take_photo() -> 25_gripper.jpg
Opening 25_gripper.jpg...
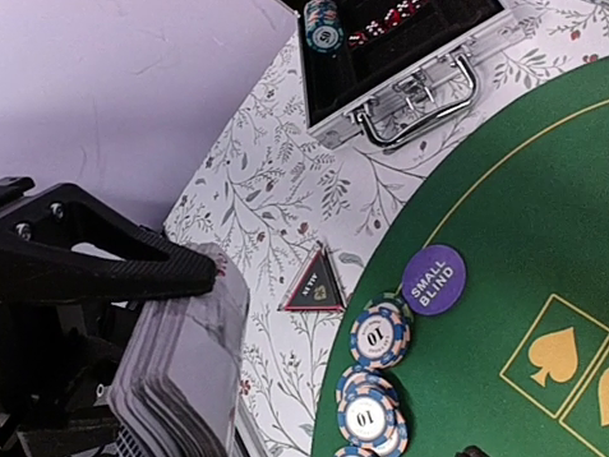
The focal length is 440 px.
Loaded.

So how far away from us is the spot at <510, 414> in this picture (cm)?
20.7 cm
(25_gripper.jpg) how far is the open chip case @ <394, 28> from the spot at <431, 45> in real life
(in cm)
9.2 cm
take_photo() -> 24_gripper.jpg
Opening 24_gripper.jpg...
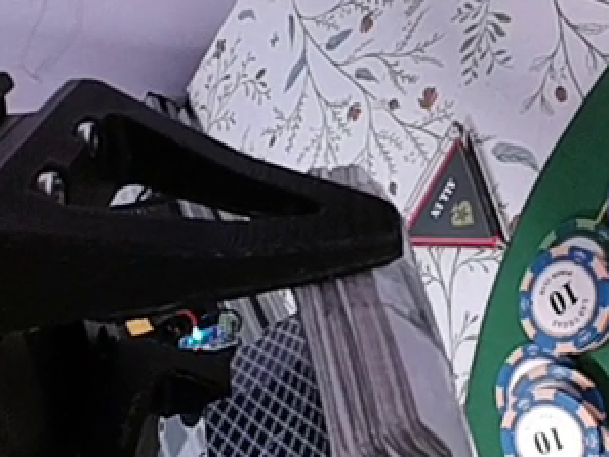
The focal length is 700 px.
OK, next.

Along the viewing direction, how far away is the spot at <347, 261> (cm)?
12.2 cm
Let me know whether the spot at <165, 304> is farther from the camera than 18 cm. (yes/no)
no
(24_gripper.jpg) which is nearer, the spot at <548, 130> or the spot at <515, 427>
the spot at <515, 427>
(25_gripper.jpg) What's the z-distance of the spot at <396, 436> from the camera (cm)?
24.0 cm
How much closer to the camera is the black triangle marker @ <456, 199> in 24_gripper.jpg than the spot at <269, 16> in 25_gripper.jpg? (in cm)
27.2 cm
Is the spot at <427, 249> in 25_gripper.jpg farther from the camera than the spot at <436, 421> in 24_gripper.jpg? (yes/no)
yes
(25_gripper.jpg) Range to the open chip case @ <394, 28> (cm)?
38.1 cm
